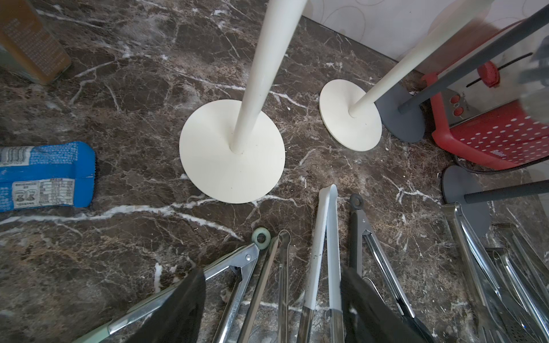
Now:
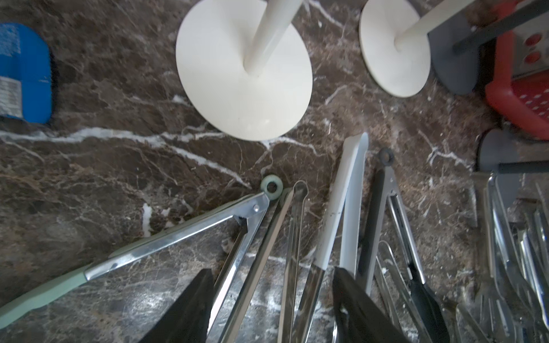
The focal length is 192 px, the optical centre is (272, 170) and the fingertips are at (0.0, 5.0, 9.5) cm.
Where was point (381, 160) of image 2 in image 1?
[352, 204]
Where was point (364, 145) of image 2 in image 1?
[334, 194]
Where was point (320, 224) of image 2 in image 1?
[307, 267]
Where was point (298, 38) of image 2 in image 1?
[269, 121]
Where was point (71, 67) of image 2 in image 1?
[108, 164]
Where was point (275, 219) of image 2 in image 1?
[265, 266]
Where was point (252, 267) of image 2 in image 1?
[247, 313]
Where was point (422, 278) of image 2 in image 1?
[412, 313]
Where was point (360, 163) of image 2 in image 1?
[333, 209]
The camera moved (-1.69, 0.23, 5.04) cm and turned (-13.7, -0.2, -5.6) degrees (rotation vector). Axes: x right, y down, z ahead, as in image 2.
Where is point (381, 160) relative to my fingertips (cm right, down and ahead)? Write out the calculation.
Match in image 1: (352, 204)
Lens distortion: small
Corrected for the turn = (352, 204) rotated by (13.7, 0.2, 5.6) degrees = (350, 165)
Parallax in x = 350 - 381 = -31 px
Pixels from centre = 350 - 272 = 78 px
Depth = (focal length * move right - pixels from centre * move ahead) / parallax = (192 * (-1.69) - 78 * 5.04) / (-31) = (-324.48 - 393.12) / (-31) = -717.6 / (-31) = 23.1 cm
Right of the camera = (x - centre x) * depth / focal length = (381 - 272) * 23.1 / 192 = 13.1 cm
Down from the camera = (y - centre y) * depth / focal length = (160 - 170) * 23.1 / 192 = -1.2 cm
From the fingertips = (right, down, depth) - fingertips = (13.1, -1.2, 23.1) - (0.0, 5.0, 9.5) = (13.1, -6.2, 13.6) cm
Is that point where the fingertips would close? no
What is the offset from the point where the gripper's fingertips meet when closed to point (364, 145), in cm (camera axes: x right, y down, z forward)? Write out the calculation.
Match in image 1: (334, 194)
Lens distortion: small
Corrected for the turn = (334, 194) rotated by (13.7, 0.2, 5.6) degrees = (334, 154)
Parallax in x = 334 - 364 = -30 px
Pixels from centre = 334 - 272 = 62 px
Depth = (focal length * move right - pixels from centre * move ahead) / parallax = (192 * (-1.69) - 62 * 5.04) / (-30) = (-324.48 - 312.48) / (-30) = -636.96 / (-30) = 21.2 cm
Right of the camera: about 10.2 cm
Down from the camera: about -2.6 cm
From the fingertips = (right, down, depth) - fingertips = (10.2, -2.6, 21.2) - (0.0, 5.0, 9.5) = (10.2, -7.6, 11.7) cm
Is that point where the fingertips would close? no
